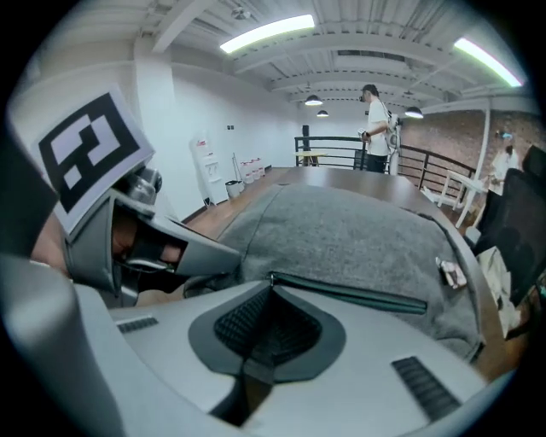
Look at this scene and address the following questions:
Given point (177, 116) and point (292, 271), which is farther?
point (177, 116)

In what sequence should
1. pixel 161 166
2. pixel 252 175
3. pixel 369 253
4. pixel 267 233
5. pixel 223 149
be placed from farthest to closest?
pixel 252 175 > pixel 223 149 > pixel 161 166 > pixel 267 233 > pixel 369 253

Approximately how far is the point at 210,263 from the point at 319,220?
0.122m

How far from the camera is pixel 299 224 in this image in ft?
0.482

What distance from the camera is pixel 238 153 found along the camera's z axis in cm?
272.7

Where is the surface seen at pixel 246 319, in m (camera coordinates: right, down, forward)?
(-0.018, 0.068, 0.070)

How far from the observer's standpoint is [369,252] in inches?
4.02

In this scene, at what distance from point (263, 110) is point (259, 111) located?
184mm

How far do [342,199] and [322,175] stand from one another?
1.794ft

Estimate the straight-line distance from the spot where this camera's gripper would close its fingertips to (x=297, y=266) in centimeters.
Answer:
2.9

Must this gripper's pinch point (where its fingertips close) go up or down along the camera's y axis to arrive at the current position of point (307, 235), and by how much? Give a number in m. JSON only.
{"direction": "up", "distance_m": 0.032}

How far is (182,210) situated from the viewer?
1.759 metres

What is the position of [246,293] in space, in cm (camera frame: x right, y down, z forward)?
(-1.9, 5.6, 8.4)

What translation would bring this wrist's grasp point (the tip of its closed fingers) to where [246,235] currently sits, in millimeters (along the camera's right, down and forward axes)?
(-27, -28, 54)

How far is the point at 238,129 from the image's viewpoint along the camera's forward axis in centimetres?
259.2

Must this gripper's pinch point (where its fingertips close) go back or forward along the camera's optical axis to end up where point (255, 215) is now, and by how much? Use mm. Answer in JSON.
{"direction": "forward", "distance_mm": 84}

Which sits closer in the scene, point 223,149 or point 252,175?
point 223,149

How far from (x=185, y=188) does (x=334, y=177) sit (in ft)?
6.776

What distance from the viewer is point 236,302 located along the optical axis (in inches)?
2.71

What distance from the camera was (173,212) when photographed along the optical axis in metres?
1.698

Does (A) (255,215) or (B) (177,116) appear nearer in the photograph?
(A) (255,215)

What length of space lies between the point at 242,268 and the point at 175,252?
66 mm

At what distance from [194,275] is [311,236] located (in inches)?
4.51

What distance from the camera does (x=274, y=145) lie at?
148.73 inches

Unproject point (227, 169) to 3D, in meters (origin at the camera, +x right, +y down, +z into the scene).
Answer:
(-0.964, -0.981, 2.539)

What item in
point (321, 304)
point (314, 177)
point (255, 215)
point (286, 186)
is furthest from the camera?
point (314, 177)

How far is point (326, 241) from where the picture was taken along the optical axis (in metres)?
0.120
